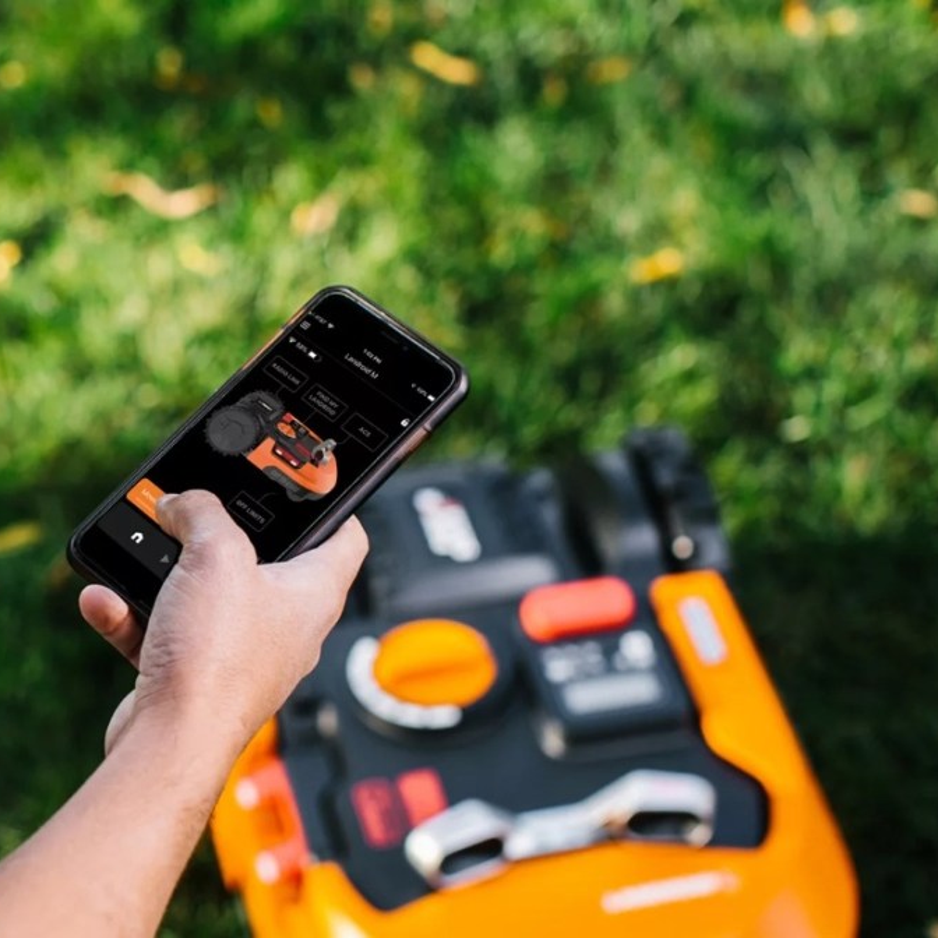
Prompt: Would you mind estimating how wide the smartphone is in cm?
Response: 6.9

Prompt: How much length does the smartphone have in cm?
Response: 15.5

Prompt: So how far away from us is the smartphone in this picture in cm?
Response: 89.3

